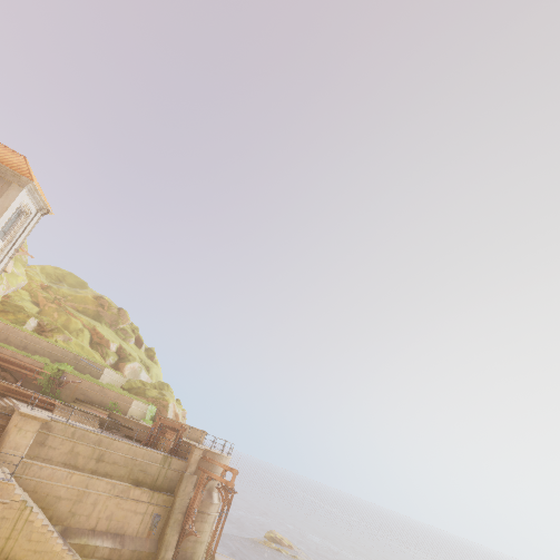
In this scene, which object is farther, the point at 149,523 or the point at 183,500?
the point at 183,500

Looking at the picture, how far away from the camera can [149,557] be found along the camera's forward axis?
2034 cm

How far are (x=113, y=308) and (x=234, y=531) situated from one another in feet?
117

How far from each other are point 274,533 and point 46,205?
5092cm

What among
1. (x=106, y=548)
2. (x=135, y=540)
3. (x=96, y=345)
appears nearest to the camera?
(x=106, y=548)

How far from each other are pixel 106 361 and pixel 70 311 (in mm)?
6557

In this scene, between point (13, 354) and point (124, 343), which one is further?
point (124, 343)

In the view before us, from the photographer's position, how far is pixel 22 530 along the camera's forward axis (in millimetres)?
14157

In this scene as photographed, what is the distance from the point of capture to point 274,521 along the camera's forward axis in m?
70.6

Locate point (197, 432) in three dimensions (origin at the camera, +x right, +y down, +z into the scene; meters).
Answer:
(-7.32, 13.35, 30.16)

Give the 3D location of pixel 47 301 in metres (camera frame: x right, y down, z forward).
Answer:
(-24.34, 2.28, 34.93)

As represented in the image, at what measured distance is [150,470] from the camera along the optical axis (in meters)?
21.5

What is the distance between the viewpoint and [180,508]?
73.0ft

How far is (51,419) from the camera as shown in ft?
58.0

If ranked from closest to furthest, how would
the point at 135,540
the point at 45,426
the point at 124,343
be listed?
the point at 45,426 → the point at 135,540 → the point at 124,343

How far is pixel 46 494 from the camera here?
17038mm

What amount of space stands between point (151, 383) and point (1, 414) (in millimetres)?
18650

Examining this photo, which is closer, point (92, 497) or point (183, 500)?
point (92, 497)

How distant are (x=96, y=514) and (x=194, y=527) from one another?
20.8ft

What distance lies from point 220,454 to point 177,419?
30.5 feet

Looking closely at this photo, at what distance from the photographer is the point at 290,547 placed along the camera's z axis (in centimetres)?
4767

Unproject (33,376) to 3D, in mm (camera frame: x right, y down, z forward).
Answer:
(-17607, 6949, 23702)

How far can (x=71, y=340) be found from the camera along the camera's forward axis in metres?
30.4
